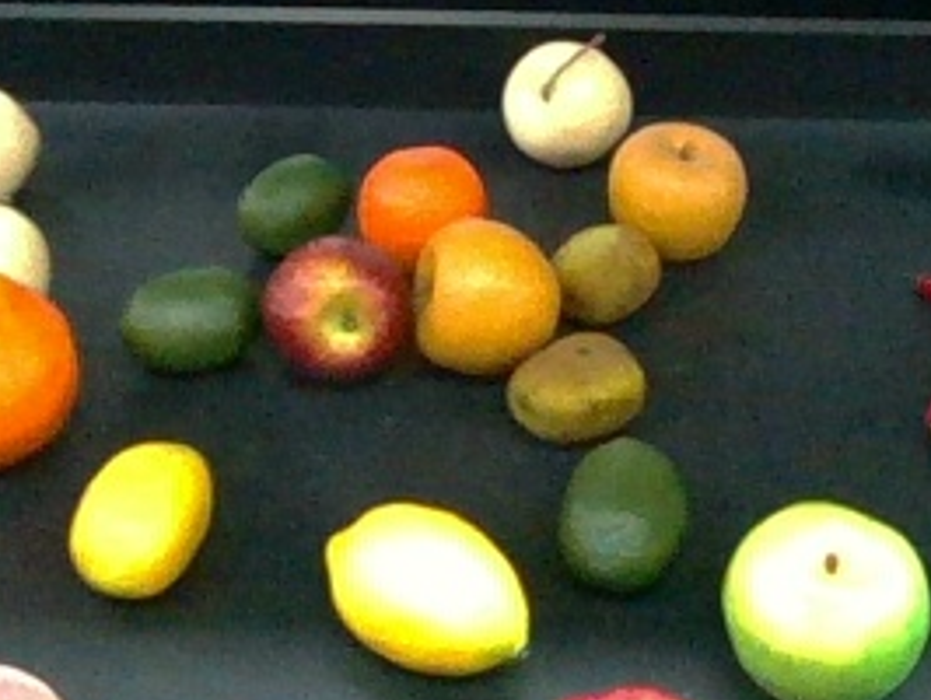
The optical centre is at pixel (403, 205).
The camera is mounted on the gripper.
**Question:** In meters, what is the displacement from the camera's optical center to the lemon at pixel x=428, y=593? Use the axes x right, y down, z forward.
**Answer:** [0.011, 0.166, 0.596]

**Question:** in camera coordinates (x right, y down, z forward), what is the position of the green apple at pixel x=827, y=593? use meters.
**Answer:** [0.175, 0.160, 0.574]

